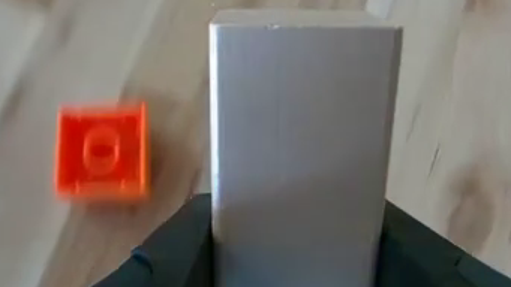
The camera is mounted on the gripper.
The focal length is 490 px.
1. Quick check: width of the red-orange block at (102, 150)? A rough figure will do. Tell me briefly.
Around 3 centimetres, I'd say.
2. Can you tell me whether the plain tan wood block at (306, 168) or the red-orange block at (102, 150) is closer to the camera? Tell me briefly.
Looks like the plain tan wood block.
